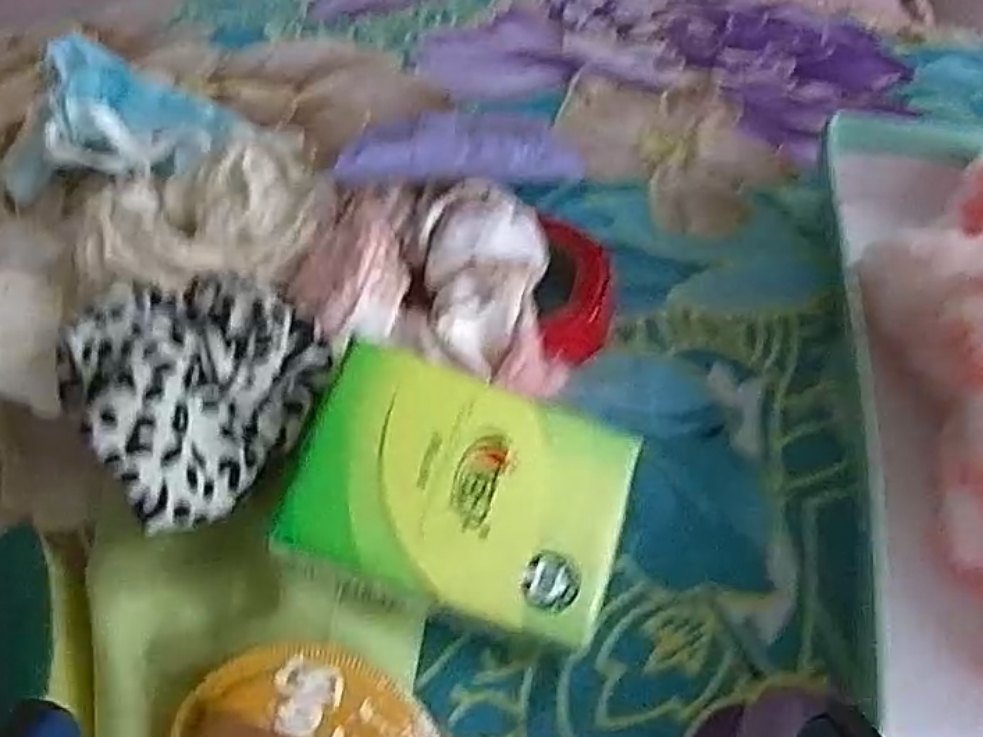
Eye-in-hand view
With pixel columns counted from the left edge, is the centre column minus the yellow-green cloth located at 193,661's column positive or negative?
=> positive
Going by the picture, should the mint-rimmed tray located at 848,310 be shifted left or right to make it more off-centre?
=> right
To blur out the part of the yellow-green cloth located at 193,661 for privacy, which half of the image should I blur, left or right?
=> left
